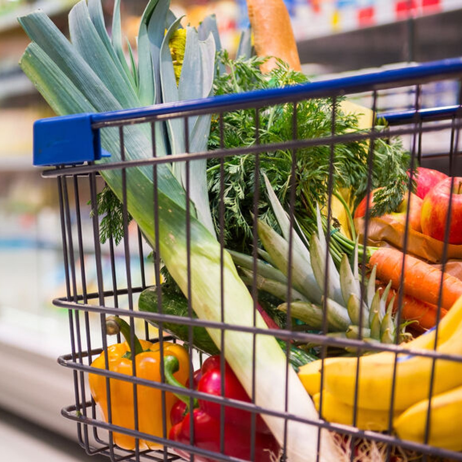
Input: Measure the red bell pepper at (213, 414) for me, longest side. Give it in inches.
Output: 4.7 inches.
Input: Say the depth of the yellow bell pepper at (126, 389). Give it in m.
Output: 0.942 meters.
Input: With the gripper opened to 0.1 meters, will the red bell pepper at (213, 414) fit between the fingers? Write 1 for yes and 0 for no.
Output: 1
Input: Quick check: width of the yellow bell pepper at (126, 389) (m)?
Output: 0.087 meters.
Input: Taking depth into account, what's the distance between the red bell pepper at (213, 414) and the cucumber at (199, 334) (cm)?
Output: 8.8 centimeters.
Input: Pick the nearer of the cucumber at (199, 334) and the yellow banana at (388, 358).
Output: The yellow banana.
